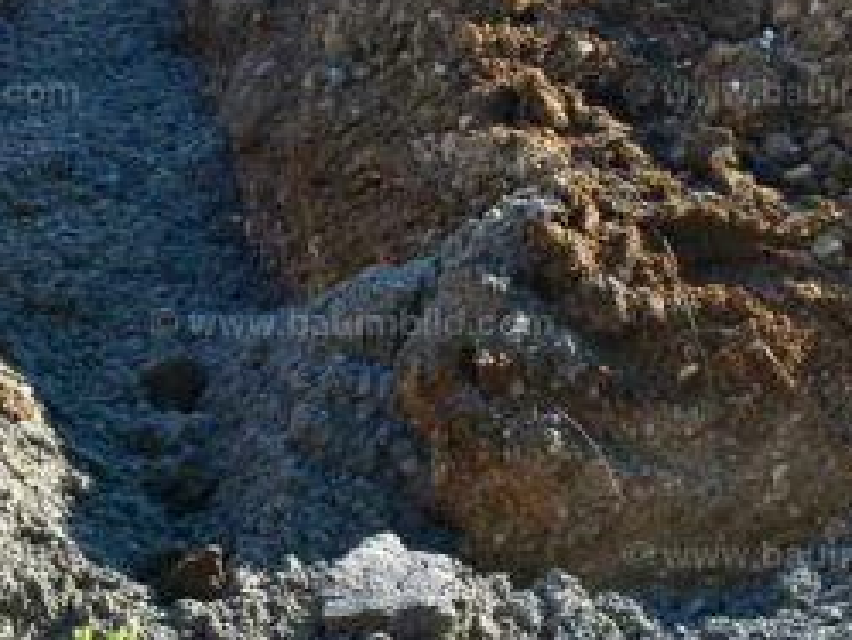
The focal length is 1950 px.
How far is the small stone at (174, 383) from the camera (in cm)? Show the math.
Edges: (138, 383), (209, 383)
True size ≈ 19.3 cm
Size in the image = 209 − 138 = 71 px
Distance from the camera = focal length × true size / size in the image = 1950 × 19.3 / 71 = 530.1 cm
